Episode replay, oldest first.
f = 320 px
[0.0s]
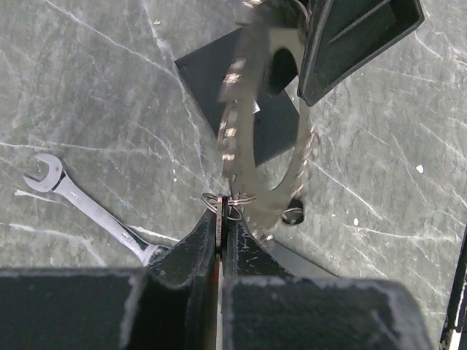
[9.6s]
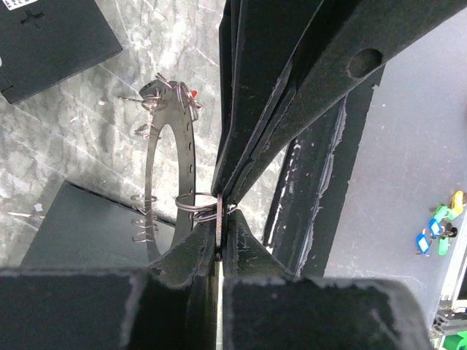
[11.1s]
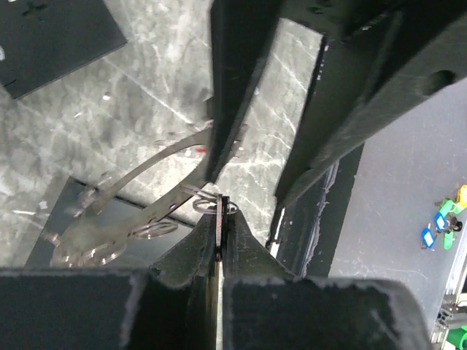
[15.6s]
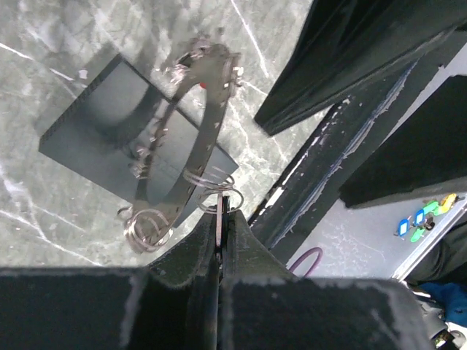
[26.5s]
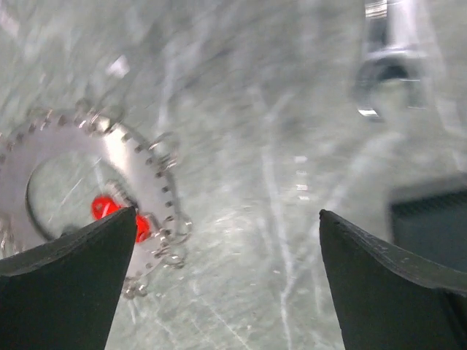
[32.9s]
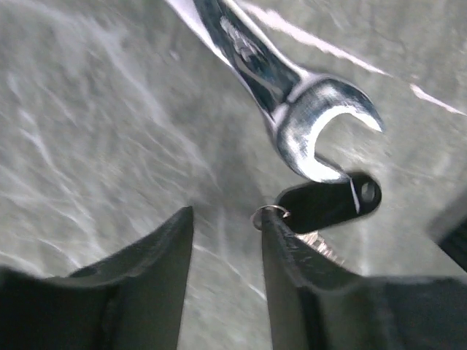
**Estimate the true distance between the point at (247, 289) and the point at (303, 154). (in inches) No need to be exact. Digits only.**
3

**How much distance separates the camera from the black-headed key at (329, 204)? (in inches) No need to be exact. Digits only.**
6

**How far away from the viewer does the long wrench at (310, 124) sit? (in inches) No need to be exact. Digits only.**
5

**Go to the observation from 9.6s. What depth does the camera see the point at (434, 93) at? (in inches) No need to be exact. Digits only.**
21

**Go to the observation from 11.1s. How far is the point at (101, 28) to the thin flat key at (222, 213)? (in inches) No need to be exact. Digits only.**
8

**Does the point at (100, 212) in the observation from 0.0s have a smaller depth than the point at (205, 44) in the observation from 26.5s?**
nope

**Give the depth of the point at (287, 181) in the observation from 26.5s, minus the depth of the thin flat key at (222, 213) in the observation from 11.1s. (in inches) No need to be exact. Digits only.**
4

